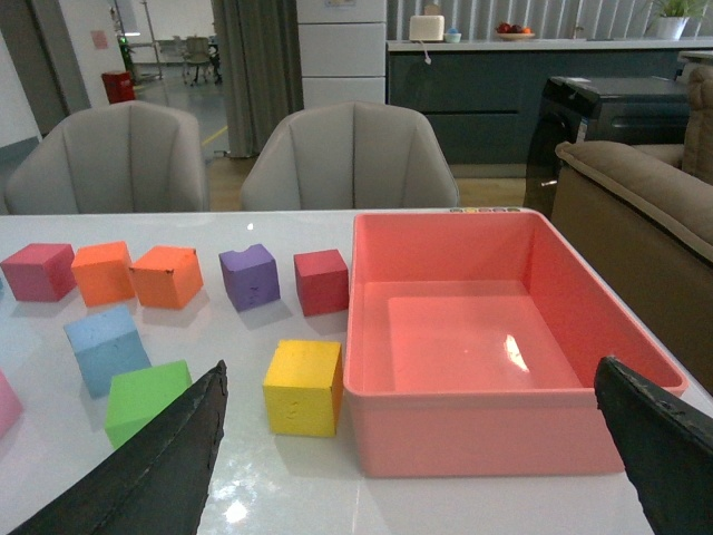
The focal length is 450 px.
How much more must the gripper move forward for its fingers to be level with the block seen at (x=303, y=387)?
The block seen at (x=303, y=387) is 7.8 inches ahead.
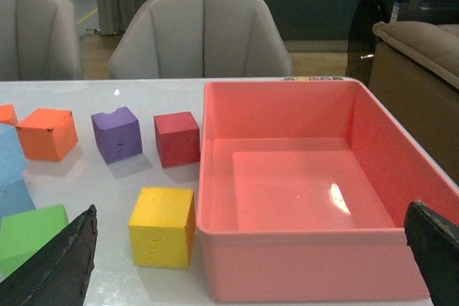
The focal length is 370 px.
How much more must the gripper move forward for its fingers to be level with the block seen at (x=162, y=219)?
The block seen at (x=162, y=219) is 8.2 inches ahead.
